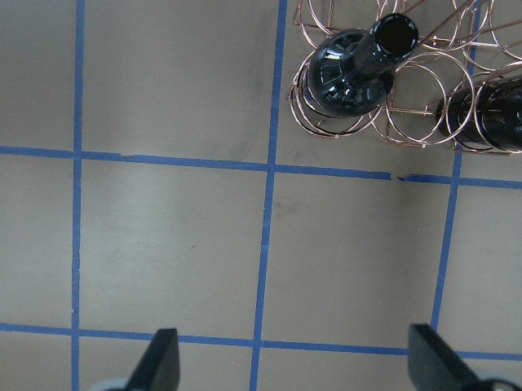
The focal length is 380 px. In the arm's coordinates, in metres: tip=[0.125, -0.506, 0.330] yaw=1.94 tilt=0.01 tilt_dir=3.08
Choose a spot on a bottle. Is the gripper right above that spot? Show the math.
Bottle: pixel (352, 67)
Where the gripper would land: (271, 219)
Gap right in the image ≈ 0.055 m
Gap up in the image ≈ 0.140 m
Image right, in the arm's axes = (cos(yaw), sin(yaw)) = (cos(1.94), sin(1.94)) = (-0.361, 0.933)
Image up, in the arm's axes = (-sin(yaw), cos(yaw)) = (-0.933, -0.361)
Move = gap right · image right + gap up · image up = 0.055 · (-0.361, 0.933) + 0.140 · (-0.933, -0.361) = (-0.150, 0.001) m
Target = tip + move = (0.125, -0.506) + (-0.150, 0.001) = (-0.025, -0.505) m
Distance to move = √((-0.150)² + 0.001²) = 0.150 m
Lined up (within 0.02 m)? 0.150 ≥ 0.02, so no
